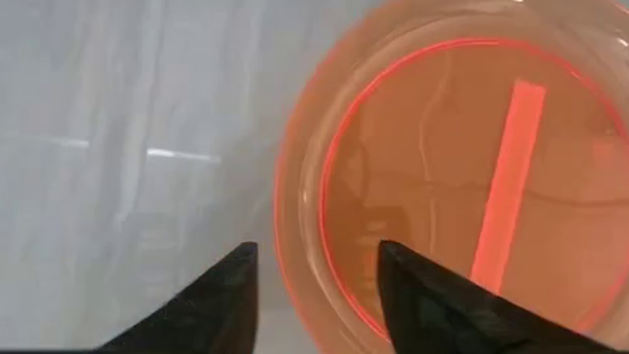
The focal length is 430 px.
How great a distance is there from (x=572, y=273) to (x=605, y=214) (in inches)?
1.04

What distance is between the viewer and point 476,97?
0.17 m

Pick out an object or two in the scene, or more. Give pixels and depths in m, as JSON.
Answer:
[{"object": "translucent orange plate", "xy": [474, 184], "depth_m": 0.169}]

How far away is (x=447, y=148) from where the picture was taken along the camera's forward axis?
6.60 inches

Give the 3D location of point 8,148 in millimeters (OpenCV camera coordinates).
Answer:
(-109, -10, 144)

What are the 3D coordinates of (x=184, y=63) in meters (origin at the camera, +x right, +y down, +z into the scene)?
(-0.048, -0.042, 0.155)

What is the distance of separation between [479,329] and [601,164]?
5.75 inches

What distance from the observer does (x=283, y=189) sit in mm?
160

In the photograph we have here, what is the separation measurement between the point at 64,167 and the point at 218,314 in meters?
0.11

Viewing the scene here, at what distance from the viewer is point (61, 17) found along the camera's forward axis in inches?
5.78

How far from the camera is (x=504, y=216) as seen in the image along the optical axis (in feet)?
0.56

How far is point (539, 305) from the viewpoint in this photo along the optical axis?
173 millimetres

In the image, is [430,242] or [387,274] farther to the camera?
[430,242]

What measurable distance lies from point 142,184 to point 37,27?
67 mm

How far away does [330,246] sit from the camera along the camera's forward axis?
16.2cm

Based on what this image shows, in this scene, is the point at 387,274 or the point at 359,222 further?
the point at 359,222

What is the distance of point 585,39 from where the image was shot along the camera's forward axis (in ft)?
0.58

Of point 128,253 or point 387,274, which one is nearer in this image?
point 387,274
